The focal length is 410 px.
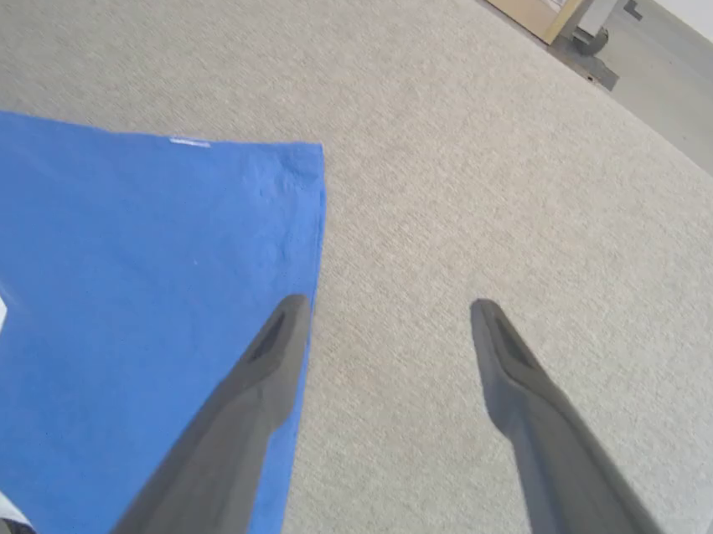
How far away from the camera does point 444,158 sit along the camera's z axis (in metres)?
0.30

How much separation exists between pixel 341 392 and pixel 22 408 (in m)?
0.17

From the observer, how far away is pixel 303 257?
265 millimetres

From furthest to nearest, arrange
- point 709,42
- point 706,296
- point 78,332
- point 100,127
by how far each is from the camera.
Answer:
point 709,42, point 706,296, point 100,127, point 78,332

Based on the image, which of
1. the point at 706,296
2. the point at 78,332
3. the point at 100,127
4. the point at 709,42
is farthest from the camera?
the point at 709,42

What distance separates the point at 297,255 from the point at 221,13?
0.20 metres

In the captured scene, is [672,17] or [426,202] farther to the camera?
[672,17]

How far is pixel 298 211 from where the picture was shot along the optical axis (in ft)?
0.89

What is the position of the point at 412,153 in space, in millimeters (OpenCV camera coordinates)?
(41, -81, 296)

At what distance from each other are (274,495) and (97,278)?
164 mm

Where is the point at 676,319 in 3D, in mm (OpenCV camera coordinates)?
(239, 39, 296)

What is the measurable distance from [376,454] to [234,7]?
33.2 centimetres

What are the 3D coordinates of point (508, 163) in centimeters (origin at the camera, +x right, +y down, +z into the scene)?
(11.4, -7.8, 30.7)

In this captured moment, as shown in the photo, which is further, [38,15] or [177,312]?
[38,15]

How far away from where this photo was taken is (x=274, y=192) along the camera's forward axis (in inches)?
10.75

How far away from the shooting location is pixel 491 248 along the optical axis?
0.935 ft

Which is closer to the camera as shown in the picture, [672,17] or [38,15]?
[38,15]

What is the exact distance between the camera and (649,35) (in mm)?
869

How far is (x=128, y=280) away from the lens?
0.25 meters

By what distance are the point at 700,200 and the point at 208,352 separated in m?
0.41

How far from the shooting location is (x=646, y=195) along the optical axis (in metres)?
0.32

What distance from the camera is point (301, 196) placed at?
0.27 metres

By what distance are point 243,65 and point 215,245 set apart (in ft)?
0.45
